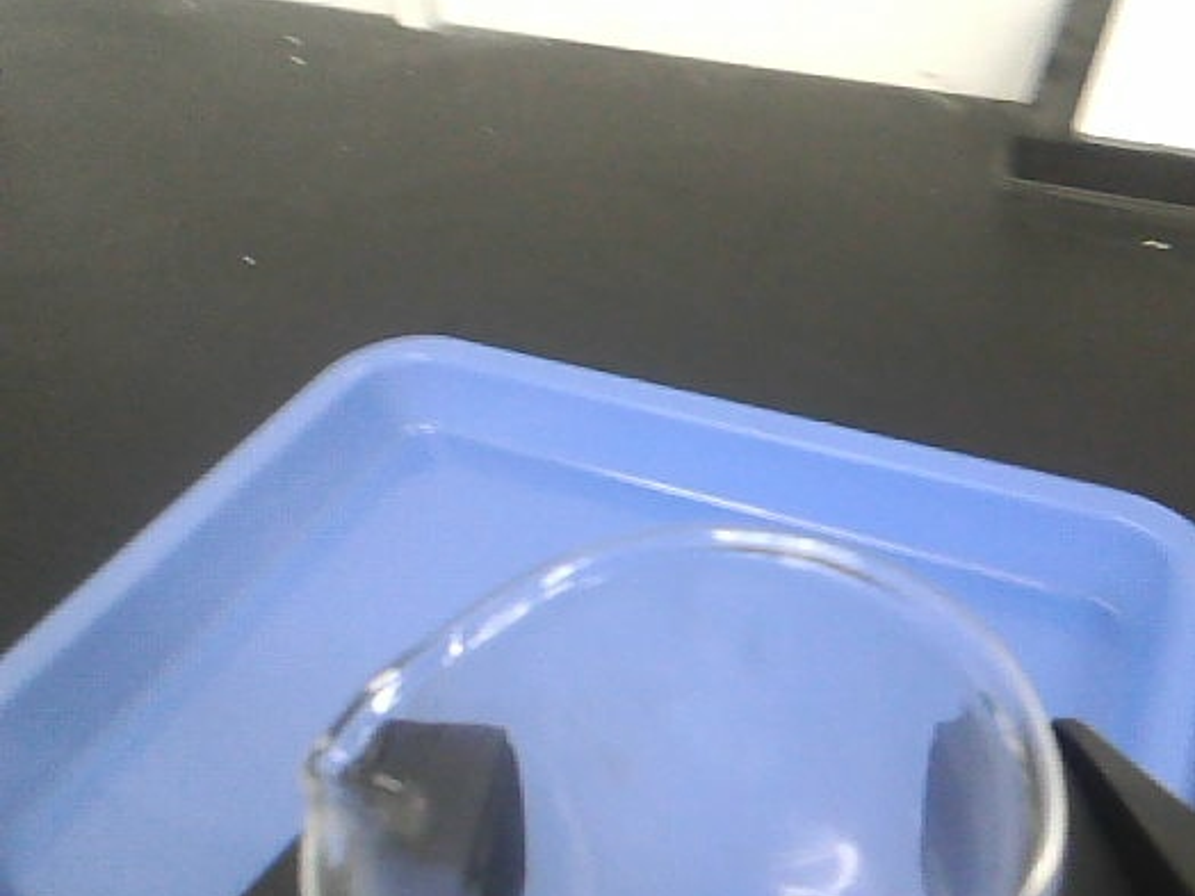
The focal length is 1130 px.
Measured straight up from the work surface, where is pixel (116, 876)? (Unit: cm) It's 0.0cm up.
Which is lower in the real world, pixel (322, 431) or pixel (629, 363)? It's pixel (629, 363).
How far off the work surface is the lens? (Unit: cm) It's 27.9cm up.
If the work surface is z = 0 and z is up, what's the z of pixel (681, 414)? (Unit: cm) Its height is 3.2cm.
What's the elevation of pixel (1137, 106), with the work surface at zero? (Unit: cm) Its height is 3.6cm.
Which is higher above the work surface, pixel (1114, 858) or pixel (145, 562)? Pixel (1114, 858) is higher.
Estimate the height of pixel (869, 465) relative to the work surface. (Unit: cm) Its height is 2.9cm.
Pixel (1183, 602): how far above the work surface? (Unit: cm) Its height is 2.8cm.
